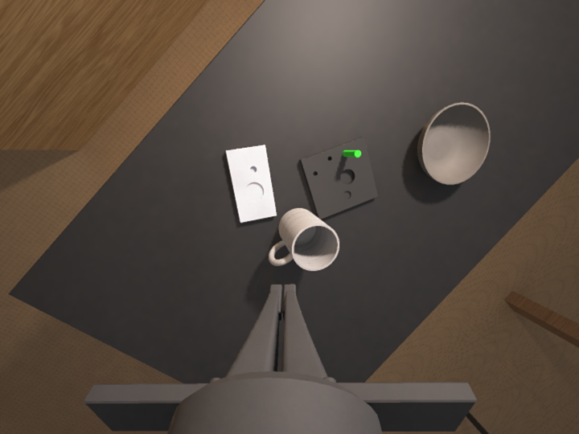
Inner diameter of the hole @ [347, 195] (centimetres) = 1.6
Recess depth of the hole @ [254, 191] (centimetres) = 0.4
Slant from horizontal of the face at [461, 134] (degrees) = 38
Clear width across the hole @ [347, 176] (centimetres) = 2.9
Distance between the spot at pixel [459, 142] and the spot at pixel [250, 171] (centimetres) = 41.6
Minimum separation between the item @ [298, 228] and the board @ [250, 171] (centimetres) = 1.4
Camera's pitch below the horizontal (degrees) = 71
